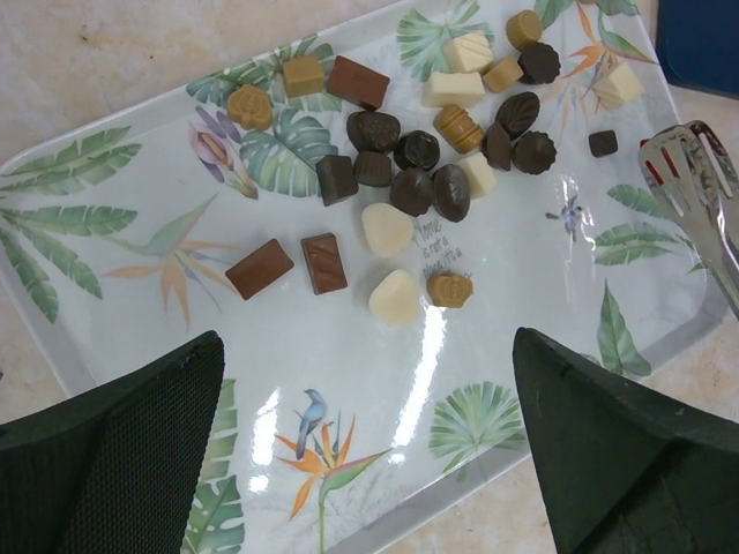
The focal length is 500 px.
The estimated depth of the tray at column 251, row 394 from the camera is 308 mm.
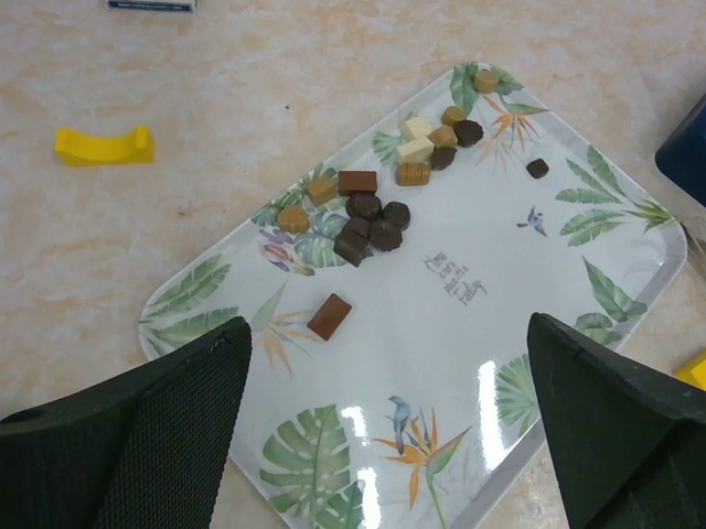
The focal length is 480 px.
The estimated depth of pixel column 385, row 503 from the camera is 363 mm.
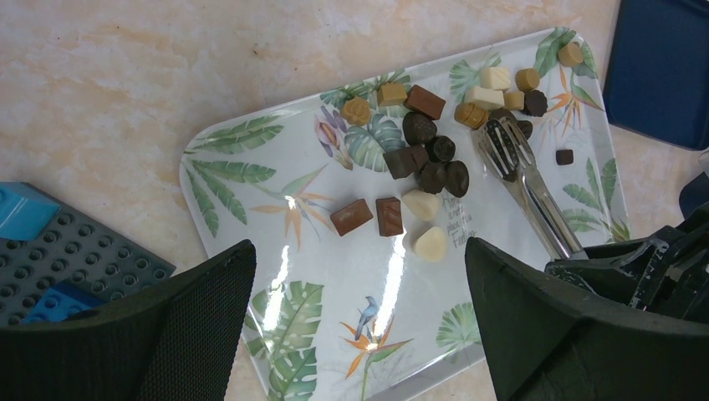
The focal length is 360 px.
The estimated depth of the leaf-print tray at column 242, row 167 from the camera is 315 mm.
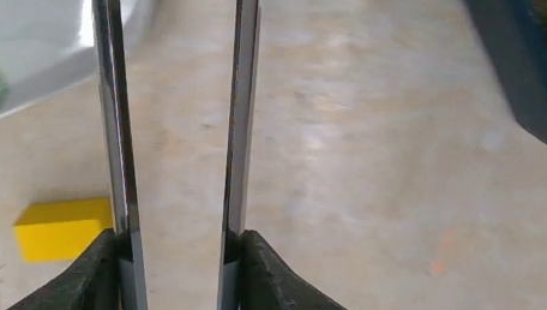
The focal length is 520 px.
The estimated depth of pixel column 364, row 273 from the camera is 324 mm.
